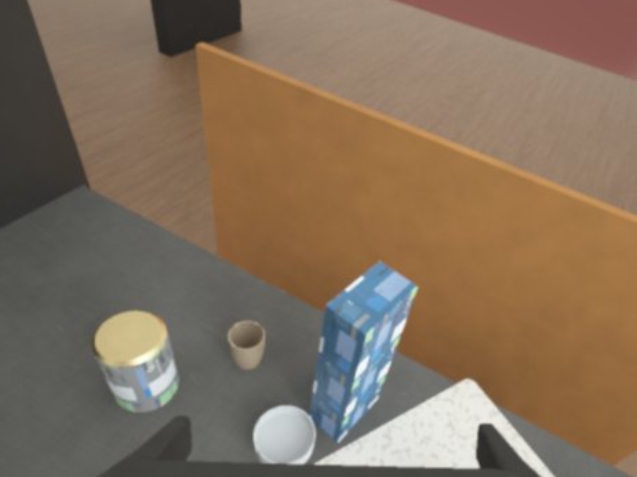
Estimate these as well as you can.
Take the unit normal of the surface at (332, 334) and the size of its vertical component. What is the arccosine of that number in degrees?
90 degrees
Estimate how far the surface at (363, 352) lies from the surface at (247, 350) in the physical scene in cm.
21 cm
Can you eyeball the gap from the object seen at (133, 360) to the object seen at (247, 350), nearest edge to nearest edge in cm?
7 cm
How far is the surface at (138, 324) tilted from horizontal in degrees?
0 degrees
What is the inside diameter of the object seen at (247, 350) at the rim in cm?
4 cm
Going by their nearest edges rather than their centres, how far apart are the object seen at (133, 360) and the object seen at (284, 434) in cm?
11 cm
